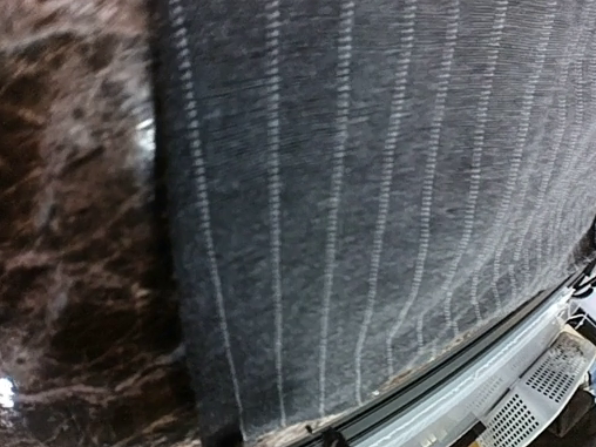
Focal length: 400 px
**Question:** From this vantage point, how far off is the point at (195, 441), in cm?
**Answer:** The point at (195, 441) sits about 9.4 centimeters away.

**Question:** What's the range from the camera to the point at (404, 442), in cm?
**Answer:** 26.2 centimeters from the camera.

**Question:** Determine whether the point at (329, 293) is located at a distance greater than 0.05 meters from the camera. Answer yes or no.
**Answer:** Yes

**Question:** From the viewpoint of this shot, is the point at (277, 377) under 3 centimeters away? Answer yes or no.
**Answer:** No

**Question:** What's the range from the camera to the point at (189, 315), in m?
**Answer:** That's 0.063 meters.

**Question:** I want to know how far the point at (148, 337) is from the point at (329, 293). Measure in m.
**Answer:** Around 0.036 meters.

